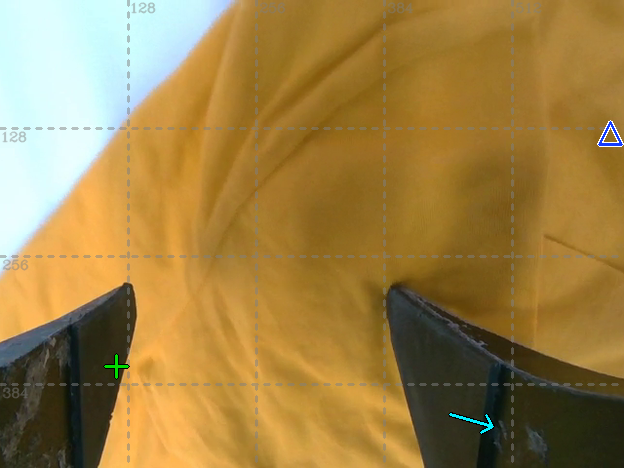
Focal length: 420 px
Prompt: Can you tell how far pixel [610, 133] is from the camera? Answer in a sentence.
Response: Seen from the camera, pixel [610, 133] lies at a depth of 12.0 centimetres.

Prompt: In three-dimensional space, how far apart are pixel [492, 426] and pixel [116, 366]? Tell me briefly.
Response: Straight-line distance, pixel [492, 426] to pixel [116, 366]: 10.3 centimetres.

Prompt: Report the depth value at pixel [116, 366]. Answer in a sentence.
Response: From the viewpoint of this photo, pixel [116, 366] is 12.4 centimetres away.

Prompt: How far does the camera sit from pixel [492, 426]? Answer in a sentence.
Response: Seen from the camera, pixel [492, 426] lies at a depth of 8.4 centimetres.

